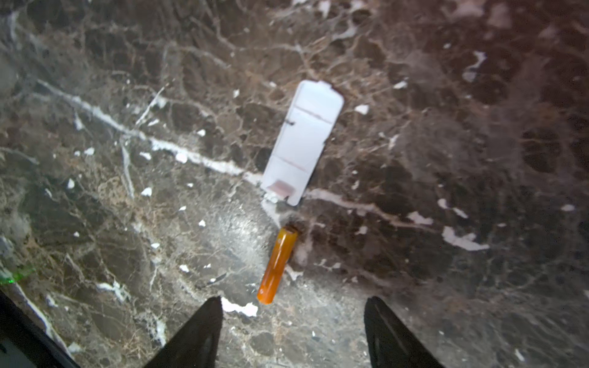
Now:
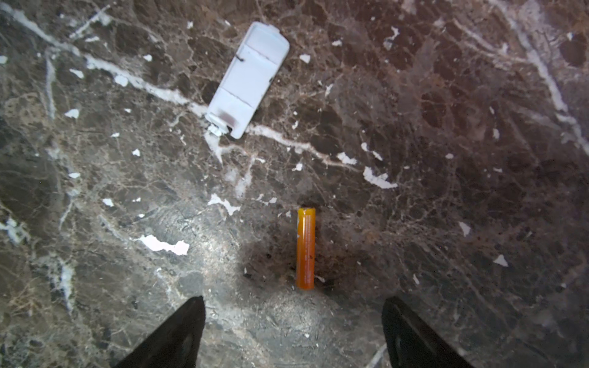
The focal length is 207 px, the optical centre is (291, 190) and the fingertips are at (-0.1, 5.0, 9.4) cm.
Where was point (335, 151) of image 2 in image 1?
[405, 211]
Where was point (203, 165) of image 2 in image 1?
[263, 232]
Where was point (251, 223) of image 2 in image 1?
[315, 288]
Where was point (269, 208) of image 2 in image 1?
[333, 273]
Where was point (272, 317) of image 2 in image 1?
out of view
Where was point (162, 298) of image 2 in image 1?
[238, 353]
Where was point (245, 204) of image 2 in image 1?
[308, 269]
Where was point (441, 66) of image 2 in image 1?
[553, 90]
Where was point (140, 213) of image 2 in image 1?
[212, 278]
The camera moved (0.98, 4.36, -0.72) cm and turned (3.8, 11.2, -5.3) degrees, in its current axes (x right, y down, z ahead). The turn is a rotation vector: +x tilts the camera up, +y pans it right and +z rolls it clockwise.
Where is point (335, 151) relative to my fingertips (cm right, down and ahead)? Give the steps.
Same point in image 1: (405, 211)
Lens distortion: small
With the camera's turn undone = (405, 211) rotated by (-3.8, -11.2, 5.3) degrees = (355, 231)
Parallax in y = 231 − 151 = 80 px
Pixels from centre = 231 − 190 = 41 px
Depth = (focal length × move down − pixels from centre × move ahead) ÷ parallax = (207 × 4.36 − 41 × (-0.72)) ÷ 80 = (902.52 − (-29.52)) ÷ 80 = 932.04 ÷ 80 = 11.7 cm
Right of the camera ≈ 2.5 cm
Down from the camera ≈ -2.0 cm
From the fingertips = (right, down, depth) − fingertips = (2.5, -2.0, 11.7) − (-0.1, 5.0, 9.4) = (2.6, -7.0, 2.3) cm
Would closing now pinch that exact spot? no
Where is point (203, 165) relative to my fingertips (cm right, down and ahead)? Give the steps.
Same point in image 1: (263, 232)
Lens distortion: small
With the camera's turn undone = (263, 232) rotated by (-3.8, -11.2, 5.3) degrees = (215, 244)
Parallax in y = 244 − 165 = 79 px
Pixels from centre = 244 − 190 = 54 px
Depth = (focal length × move down − pixels from centre × move ahead) ÷ parallax = (207 × 4.36 − 54 × (-0.72)) ÷ 79 = (902.52 − (-38.88)) ÷ 79 = 941.4 ÷ 79 = 11.9 cm
Right of the camera = (x − centre x) × depth ÷ focal length = (203 − 291) × 11.9 ÷ 207 = -5.1 cm
Down from the camera = (y − centre y) × depth ÷ focal length = (165 − 190) × 11.9 ÷ 207 = -1.4 cm
From the fingertips = (right, down, depth) − fingertips = (-5.1, -1.4, 11.9) − (-0.1, 5.0, 9.4) = (-5.0, -6.4, 2.5) cm
Would closing now pinch that exact spot? no
